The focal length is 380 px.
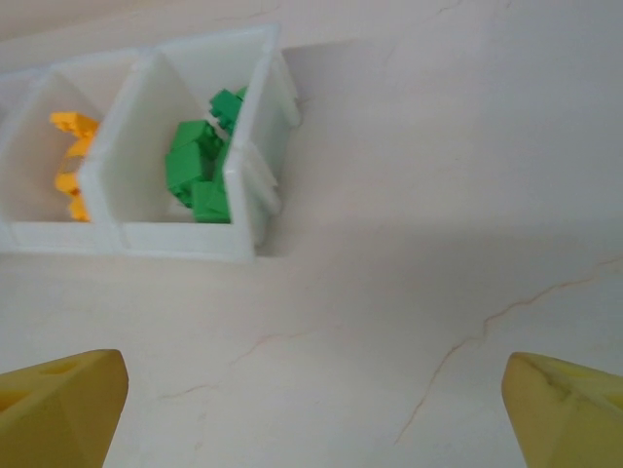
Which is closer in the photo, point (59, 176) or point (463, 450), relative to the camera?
point (463, 450)

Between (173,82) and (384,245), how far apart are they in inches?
8.97

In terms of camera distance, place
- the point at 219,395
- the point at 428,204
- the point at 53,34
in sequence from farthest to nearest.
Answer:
the point at 53,34 → the point at 428,204 → the point at 219,395

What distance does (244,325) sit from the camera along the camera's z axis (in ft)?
0.865

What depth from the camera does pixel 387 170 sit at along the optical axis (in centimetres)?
29.4

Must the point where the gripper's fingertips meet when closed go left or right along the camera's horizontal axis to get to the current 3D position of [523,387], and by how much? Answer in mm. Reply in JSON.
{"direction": "right", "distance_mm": 47}

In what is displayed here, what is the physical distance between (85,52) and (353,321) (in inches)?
21.07

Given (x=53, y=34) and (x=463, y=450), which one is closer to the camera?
(x=463, y=450)

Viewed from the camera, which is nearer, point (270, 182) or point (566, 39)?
point (270, 182)

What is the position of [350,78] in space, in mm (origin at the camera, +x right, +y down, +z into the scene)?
(38, -144, 354)

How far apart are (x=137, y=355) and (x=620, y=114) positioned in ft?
1.251

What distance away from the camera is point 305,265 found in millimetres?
273

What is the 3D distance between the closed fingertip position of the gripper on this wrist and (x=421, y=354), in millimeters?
151

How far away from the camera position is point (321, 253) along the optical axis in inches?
10.81

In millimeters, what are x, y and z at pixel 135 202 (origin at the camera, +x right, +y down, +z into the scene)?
(-131, -24, 288)

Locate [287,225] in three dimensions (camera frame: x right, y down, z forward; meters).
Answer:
(-0.017, -0.006, 0.294)

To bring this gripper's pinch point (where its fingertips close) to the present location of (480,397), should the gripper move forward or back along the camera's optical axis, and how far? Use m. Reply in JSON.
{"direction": "forward", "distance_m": 0.112}

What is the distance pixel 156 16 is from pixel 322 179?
15.63 inches

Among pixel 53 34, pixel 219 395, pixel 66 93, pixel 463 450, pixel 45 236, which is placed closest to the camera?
pixel 463 450

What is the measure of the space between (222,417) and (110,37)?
52.9 centimetres

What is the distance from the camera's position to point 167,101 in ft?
1.058

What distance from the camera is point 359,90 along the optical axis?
0.343 meters

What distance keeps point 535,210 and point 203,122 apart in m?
0.259

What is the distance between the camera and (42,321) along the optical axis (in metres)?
0.314

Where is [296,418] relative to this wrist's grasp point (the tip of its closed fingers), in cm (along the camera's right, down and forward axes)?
(-0.9, 7.6, 13.2)

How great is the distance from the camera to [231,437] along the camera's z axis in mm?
231

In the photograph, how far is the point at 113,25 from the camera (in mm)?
539
